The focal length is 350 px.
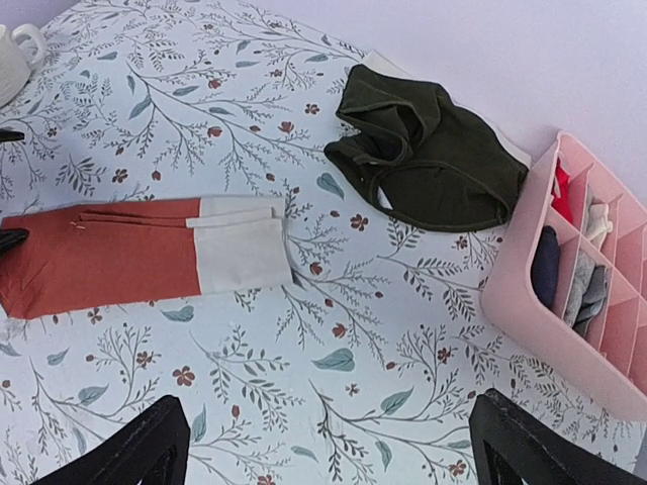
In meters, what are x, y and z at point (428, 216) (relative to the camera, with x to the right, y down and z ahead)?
(0.100, -0.023, 0.324)

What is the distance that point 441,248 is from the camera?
319 millimetres

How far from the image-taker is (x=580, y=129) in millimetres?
324

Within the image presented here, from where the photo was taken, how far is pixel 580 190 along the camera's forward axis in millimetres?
313

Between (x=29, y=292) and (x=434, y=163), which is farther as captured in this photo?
(x=434, y=163)

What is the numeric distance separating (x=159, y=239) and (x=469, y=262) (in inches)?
11.40

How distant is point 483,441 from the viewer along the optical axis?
3.36 inches

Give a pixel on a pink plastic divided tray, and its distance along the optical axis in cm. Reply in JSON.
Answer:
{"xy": [576, 293], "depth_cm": 26.7}

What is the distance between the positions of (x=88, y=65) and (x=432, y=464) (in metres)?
0.590

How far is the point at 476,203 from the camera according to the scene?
0.340m

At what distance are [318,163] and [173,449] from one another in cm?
28.7

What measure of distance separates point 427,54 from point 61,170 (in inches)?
17.47

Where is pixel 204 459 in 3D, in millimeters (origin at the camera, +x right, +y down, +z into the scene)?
(-92, 167, 214)

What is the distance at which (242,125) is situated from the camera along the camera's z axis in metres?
0.334

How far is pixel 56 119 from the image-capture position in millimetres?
301

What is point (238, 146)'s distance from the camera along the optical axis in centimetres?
32.4

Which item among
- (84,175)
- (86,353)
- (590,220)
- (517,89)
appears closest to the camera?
(86,353)

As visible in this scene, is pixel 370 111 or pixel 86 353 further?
pixel 370 111
